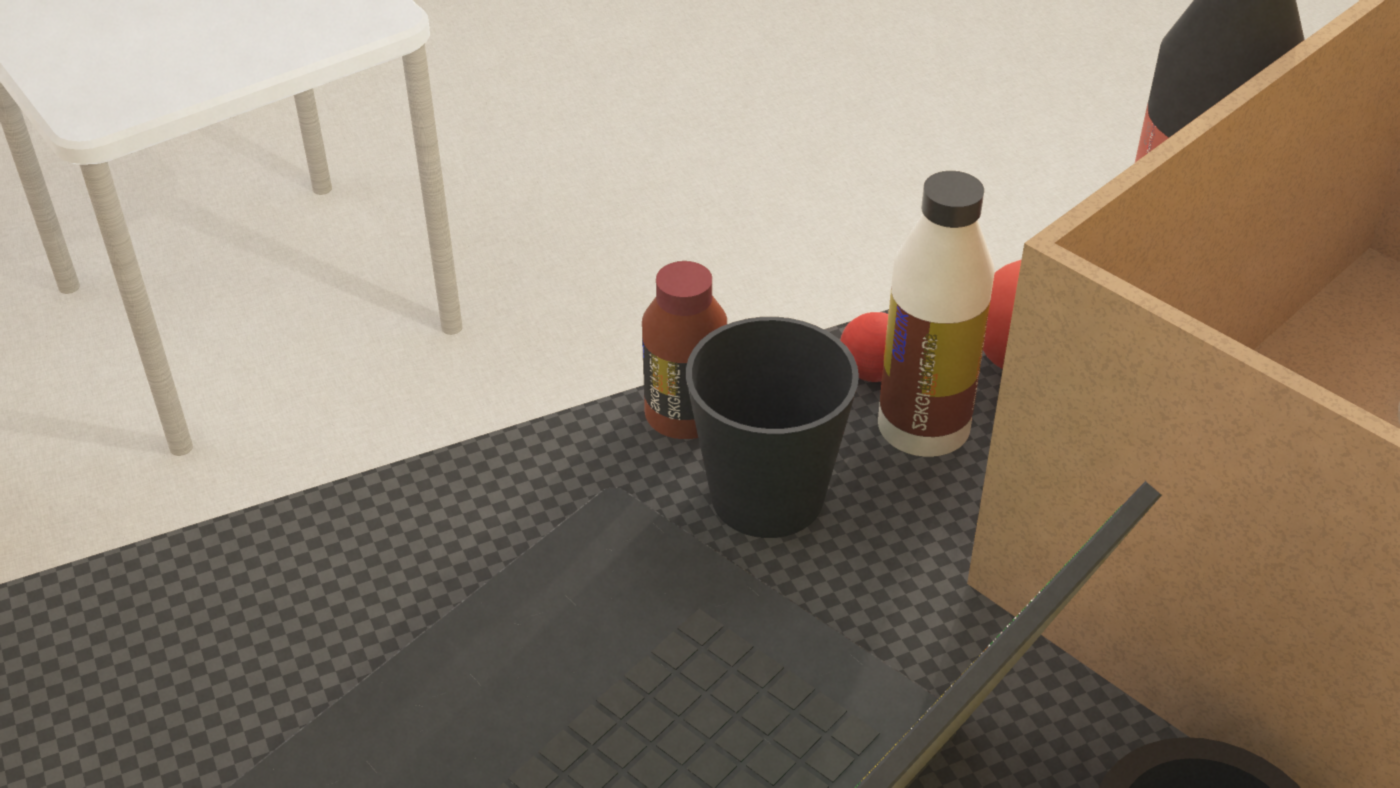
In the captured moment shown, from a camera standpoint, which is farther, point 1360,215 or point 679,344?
point 1360,215

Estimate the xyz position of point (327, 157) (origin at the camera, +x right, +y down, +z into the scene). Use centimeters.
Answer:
(-55.6, -35.3, 247.7)

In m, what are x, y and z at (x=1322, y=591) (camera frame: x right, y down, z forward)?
(0.251, 0.080, 0.670)

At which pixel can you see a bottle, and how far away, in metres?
[675, 342], 0.875 metres

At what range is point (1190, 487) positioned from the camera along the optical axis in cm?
69.5

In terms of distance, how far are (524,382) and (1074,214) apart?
4.799ft

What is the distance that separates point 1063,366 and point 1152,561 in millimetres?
99

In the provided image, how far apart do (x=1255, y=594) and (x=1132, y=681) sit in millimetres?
107

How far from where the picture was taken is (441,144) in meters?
2.501

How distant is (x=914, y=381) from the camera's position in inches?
34.50

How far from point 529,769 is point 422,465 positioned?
218 mm

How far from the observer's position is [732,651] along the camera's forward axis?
2.618ft

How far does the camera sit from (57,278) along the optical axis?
87.84 inches

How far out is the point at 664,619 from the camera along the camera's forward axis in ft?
2.669

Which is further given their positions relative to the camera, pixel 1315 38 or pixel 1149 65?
pixel 1149 65

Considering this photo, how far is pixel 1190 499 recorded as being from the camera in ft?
2.291

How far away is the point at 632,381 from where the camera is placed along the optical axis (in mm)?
2119

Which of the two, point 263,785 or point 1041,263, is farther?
point 263,785
